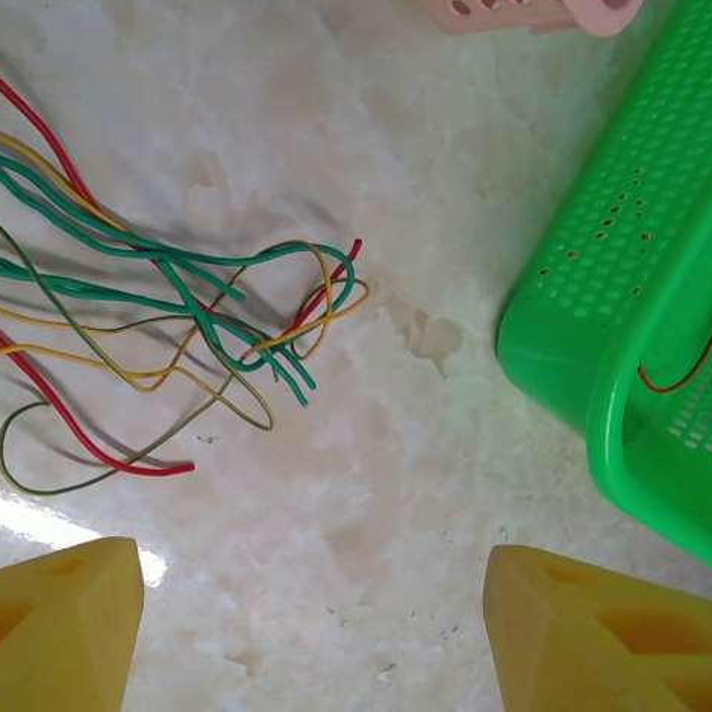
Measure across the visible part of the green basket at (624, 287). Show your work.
True span ≈ 24.2 cm
Opposite edges: (651, 58), (651, 526)
Span in the image = 526 - 58 = 468 px
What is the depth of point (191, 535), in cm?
26.6
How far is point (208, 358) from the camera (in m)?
0.246
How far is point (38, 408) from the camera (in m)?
0.217
